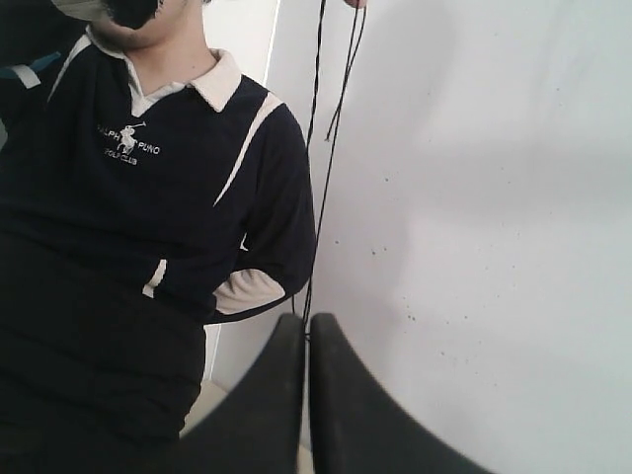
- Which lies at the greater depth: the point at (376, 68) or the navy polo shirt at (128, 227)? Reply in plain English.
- The point at (376, 68).
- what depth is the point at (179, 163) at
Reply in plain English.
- Close to 67.4 centimeters.
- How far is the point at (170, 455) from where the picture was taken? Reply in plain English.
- Its depth is about 6.2 centimeters.
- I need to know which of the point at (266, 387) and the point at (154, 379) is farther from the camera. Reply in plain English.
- It's the point at (154, 379).
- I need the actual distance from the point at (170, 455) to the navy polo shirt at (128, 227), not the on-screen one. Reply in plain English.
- Somewhere around 63.0 centimeters.
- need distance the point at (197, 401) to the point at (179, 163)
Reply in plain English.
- 68.6 centimeters or so.
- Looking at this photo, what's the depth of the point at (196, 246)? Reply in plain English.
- Roughly 70.8 centimeters from the viewpoint.
